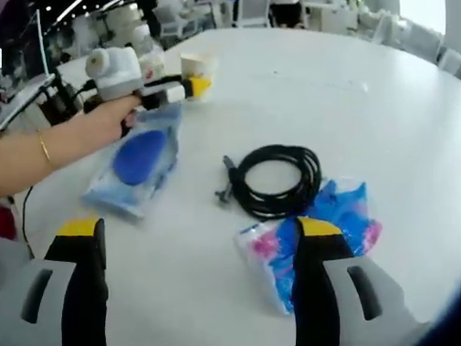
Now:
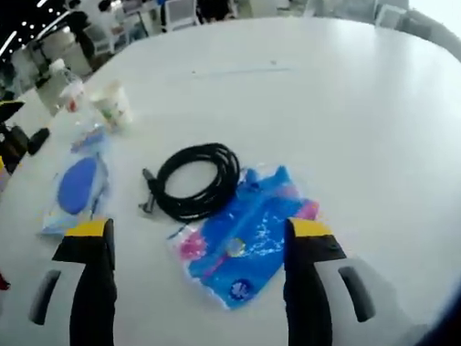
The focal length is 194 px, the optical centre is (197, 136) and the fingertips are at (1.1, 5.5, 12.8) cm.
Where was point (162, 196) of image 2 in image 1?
[242, 188]
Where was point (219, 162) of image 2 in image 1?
[305, 167]
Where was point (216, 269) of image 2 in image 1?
[286, 273]
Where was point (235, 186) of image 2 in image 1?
[315, 194]
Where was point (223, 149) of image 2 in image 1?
[311, 155]
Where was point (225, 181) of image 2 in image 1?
[306, 187]
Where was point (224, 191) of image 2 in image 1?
[302, 196]
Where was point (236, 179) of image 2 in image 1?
[317, 187]
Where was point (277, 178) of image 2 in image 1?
[356, 194]
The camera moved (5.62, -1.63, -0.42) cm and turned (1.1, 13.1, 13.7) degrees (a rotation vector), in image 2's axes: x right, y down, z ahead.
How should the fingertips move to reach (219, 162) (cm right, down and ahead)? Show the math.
Match in image 1: (305, 167)
Lens distortion: too large to triangulate
Depth ≈ 23.4 cm
Right of the camera = (x - centre x) · depth / focal length = (219 - 197) · 23.4 / 194 = 2.7 cm
Down from the camera = (y - centre y) · depth / focal length = (162 - 136) · 23.4 / 194 = 3.1 cm
Offset = (right, down, depth) - fingertips = (2.7, 3.1, 23.4) - (1.1, 5.5, 12.8) = (1.6, -2.4, 10.6) cm
Between the fingers? no
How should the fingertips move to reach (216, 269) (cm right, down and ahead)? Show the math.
Match in image 1: (286, 273)
Lens distortion: too large to triangulate
Depth ≈ 13.9 cm
Right of the camera ≈ 1.7 cm
Down from the camera ≈ 11.6 cm
Offset = (right, down, depth) - fingertips = (1.7, 11.6, 13.9) - (1.1, 5.5, 12.8) = (0.6, 6.1, 1.1) cm
Between the fingers? no
